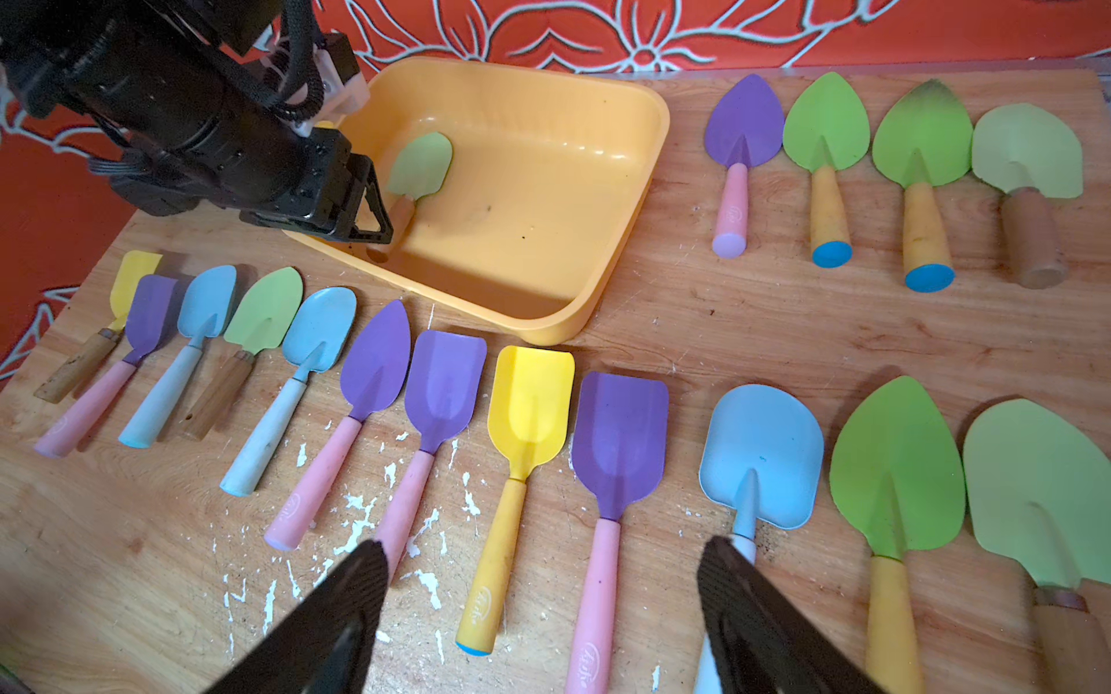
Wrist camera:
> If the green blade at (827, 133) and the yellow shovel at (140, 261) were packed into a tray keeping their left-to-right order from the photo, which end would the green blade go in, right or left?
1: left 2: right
2: right
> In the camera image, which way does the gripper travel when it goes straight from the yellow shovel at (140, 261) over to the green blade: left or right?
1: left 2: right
2: right
